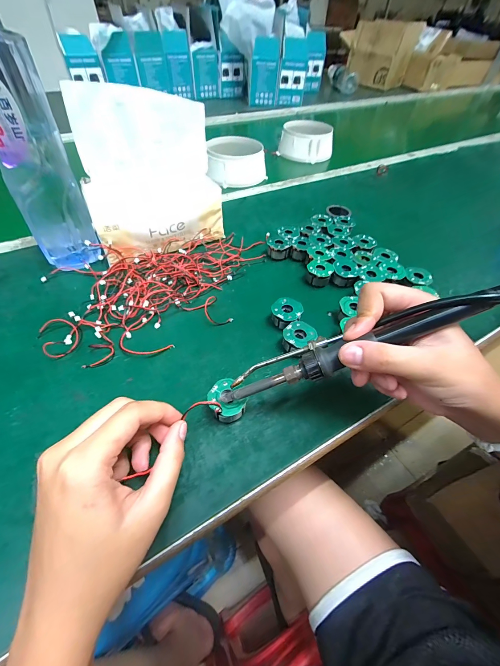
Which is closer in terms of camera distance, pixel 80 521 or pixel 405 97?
pixel 80 521

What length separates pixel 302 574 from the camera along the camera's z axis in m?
0.343

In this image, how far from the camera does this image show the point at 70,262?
341 millimetres

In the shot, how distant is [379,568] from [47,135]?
22.34 inches

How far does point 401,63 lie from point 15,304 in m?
1.674

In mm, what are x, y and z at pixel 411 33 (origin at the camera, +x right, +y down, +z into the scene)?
(648, -1200, 1094)

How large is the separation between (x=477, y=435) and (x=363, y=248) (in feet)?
0.827

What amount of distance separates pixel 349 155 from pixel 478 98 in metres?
0.881

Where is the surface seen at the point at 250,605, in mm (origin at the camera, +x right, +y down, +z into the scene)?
(1, 610, 611)

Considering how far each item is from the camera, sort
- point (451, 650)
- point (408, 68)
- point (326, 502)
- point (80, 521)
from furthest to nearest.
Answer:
point (408, 68) > point (326, 502) > point (451, 650) > point (80, 521)

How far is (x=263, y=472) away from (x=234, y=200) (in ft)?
1.465

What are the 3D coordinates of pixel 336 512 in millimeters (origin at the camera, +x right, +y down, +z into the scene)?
(111, 229, 349)

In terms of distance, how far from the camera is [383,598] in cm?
28.6

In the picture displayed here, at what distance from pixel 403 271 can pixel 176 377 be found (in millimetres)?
293

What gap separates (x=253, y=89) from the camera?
34.82 inches

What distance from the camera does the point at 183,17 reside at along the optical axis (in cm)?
79.9

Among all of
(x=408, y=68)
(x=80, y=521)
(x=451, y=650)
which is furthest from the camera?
(x=408, y=68)

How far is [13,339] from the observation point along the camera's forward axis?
27.4 centimetres

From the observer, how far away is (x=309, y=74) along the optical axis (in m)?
1.071

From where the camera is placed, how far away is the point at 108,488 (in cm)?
14.0

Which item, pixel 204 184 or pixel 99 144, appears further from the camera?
pixel 204 184

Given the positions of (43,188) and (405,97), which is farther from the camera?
(405,97)

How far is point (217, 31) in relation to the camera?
32.59 inches
